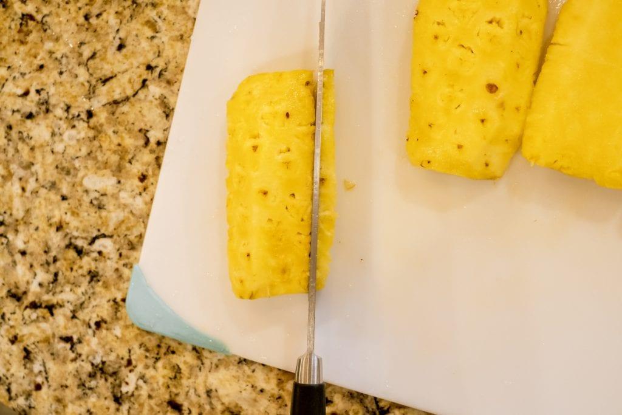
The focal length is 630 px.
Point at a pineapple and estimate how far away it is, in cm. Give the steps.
Location: (277, 182)
Opposite edges: (273, 294), (282, 72)
Size in pixels = √((282 − 273)² + (294 − 72)²) = 222 px
True size ≈ 12.0 cm
Depth = focal length × true size / size in pixels = 630 × 12.0 / 222 = 34.1 cm
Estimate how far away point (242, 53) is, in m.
0.385
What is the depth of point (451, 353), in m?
0.335
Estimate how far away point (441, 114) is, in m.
0.330
